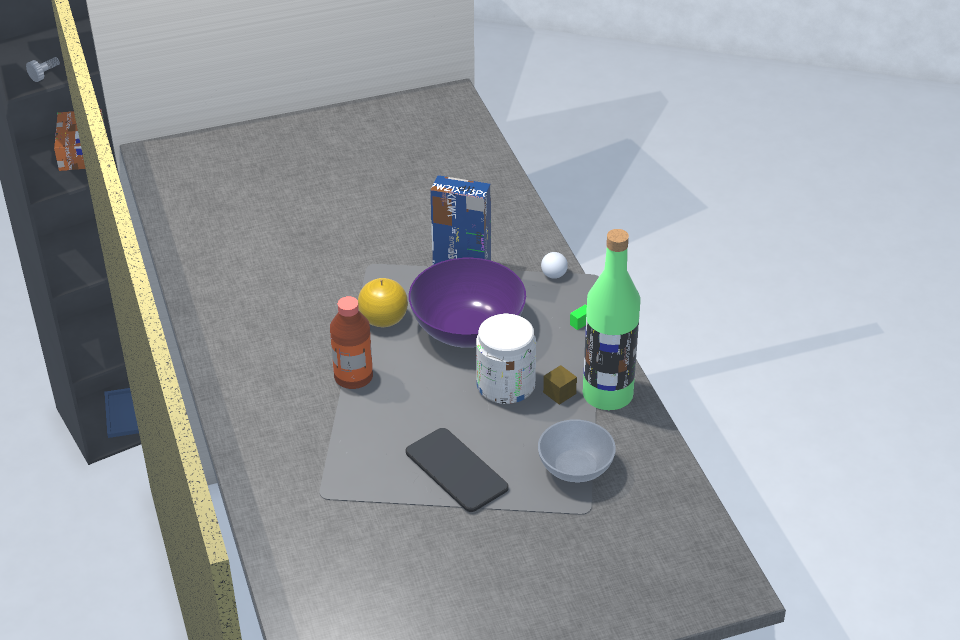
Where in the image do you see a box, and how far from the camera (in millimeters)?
[460,219], 2587 millimeters

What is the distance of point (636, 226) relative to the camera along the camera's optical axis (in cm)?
425.8

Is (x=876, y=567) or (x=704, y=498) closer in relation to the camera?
(x=704, y=498)

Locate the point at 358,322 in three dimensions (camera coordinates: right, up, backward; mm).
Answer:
(-178, -4, -2431)

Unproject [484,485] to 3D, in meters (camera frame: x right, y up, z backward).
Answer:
(0.006, -0.233, -2.338)

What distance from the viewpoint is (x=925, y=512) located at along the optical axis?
3.524 metres

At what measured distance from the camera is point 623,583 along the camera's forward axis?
87.32 inches

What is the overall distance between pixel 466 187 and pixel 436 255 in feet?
0.457

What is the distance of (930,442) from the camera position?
12.065ft

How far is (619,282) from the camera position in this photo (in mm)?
2322

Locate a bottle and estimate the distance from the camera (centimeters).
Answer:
(611,330), 235.5 centimeters

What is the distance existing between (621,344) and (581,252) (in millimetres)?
1818

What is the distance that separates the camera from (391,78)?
307.2 centimetres

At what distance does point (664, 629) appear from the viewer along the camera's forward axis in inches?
85.05

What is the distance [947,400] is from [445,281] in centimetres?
162.2

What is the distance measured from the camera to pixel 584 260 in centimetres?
415.7

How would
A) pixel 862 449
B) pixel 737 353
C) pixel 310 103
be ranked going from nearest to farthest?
pixel 310 103, pixel 862 449, pixel 737 353

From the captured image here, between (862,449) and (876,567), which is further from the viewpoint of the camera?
(862,449)

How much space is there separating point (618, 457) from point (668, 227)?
6.344 ft
